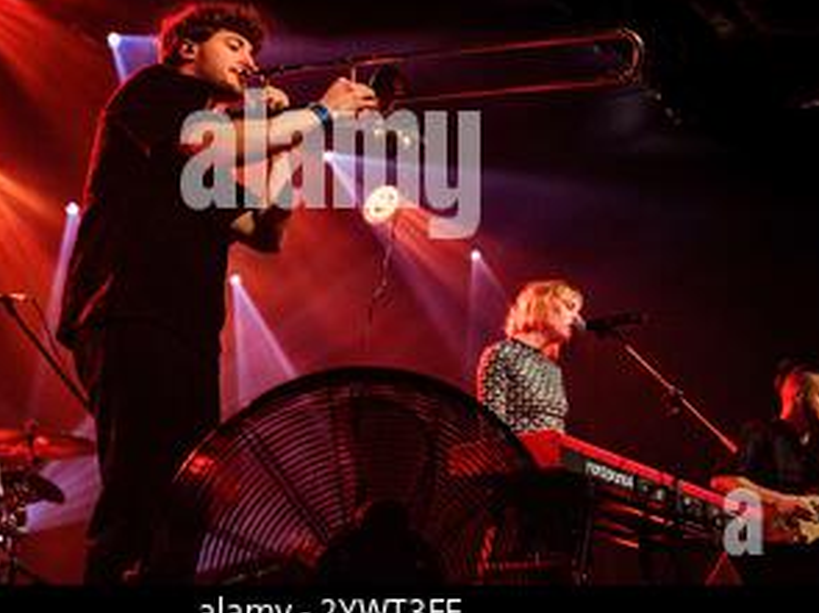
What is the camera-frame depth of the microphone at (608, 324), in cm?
553.9
